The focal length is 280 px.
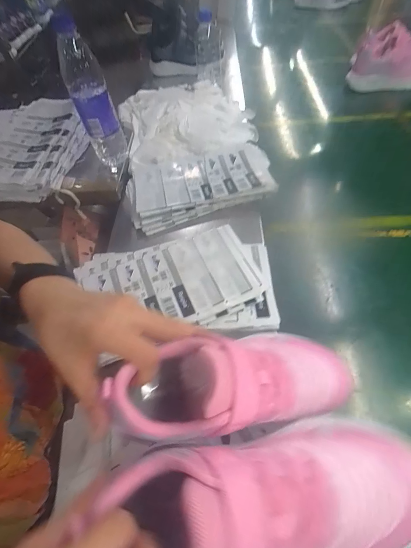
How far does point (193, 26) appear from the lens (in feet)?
2.917

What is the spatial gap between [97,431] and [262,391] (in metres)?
0.209

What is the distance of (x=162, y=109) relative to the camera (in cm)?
65.9

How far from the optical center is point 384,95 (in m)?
0.834

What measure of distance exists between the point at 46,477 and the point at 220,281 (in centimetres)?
28.9

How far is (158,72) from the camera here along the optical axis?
859mm

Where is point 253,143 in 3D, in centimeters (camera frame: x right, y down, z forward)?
(10.6, -28.7, 61.7)

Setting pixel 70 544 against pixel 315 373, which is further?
pixel 315 373

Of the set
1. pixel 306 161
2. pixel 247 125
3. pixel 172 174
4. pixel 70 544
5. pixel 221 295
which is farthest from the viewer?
pixel 306 161

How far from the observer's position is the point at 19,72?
1409 millimetres

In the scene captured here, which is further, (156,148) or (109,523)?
(156,148)

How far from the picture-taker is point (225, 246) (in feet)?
1.479

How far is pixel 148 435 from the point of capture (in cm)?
20.9

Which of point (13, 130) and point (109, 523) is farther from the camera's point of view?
point (13, 130)

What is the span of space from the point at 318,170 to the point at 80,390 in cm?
93.3

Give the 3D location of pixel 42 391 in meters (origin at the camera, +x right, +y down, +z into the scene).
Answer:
(-0.185, 0.134, 0.320)

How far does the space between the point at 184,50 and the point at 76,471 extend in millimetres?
993

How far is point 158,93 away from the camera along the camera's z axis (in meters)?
0.687

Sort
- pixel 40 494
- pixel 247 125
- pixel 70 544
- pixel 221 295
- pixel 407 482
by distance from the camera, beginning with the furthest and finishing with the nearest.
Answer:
pixel 247 125, pixel 221 295, pixel 40 494, pixel 407 482, pixel 70 544

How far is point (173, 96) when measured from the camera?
67.8cm

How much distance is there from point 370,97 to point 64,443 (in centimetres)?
112.2

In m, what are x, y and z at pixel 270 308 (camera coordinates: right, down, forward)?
(0.090, 0.048, 0.393)

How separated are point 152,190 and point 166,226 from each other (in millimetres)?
92
